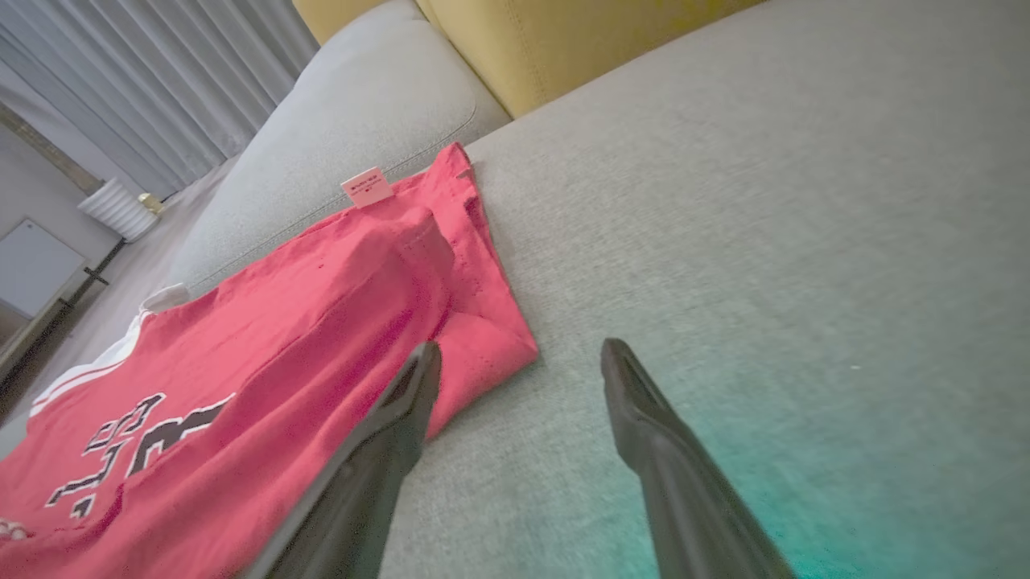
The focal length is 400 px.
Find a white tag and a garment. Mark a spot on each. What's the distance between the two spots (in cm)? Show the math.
White tag: pixel (366, 187), depth ≈ 26.2 cm
Garment: pixel (170, 457), depth ≈ 16.2 cm
Gap across the image ≈ 15.3 cm
Depth gap = 26.2 - 16.2 = 10.0 cm
Straight-line distance = √(gap across the image² + depth gap²) = √(15.3² + 10.0²) = 18.3 cm
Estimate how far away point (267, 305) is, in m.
0.247
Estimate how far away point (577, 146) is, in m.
0.232
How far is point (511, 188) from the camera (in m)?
0.227
